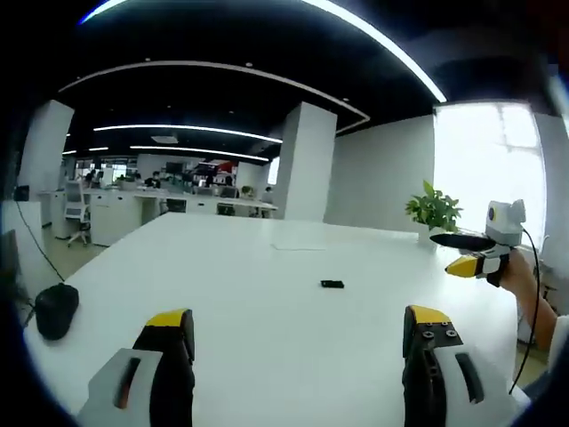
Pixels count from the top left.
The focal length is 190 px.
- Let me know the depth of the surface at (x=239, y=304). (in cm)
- 22.5cm or so.
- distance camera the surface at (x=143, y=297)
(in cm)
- 17.4cm, roughly.
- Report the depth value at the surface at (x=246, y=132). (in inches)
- 167.0in or so.
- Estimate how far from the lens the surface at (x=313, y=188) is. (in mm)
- Approximately 3303mm.
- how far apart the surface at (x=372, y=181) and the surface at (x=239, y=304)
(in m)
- Best guess: 3.083m.
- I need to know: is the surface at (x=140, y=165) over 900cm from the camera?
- No.
